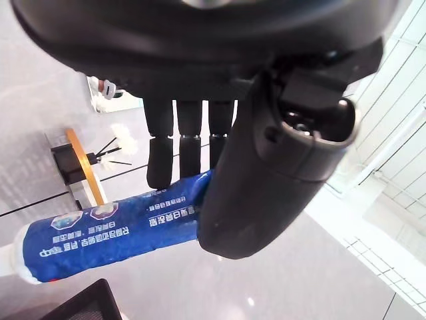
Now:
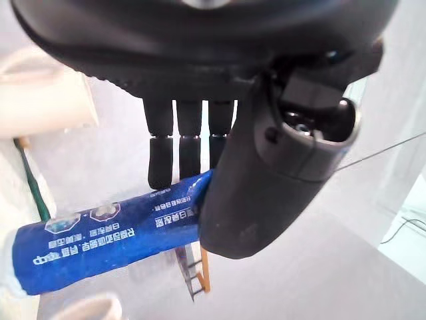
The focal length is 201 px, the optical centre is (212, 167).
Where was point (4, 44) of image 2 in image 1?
hidden
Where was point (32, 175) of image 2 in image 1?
hidden
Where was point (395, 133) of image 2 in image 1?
out of view
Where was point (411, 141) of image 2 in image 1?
out of view
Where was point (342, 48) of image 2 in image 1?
on the gripper
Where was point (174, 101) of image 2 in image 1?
on the gripper
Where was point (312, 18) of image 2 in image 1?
on the gripper
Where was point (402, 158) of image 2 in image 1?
out of view
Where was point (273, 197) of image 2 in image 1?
on the gripper
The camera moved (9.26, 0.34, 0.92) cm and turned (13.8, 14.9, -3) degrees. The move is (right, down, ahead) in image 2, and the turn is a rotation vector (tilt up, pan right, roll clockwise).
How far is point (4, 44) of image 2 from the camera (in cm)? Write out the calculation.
Match in image 1: hidden, so can't triangulate
Depth ~ 66.5 cm
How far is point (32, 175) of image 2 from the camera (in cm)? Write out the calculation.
Match in image 1: hidden, so can't triangulate
Depth ~ 100.2 cm
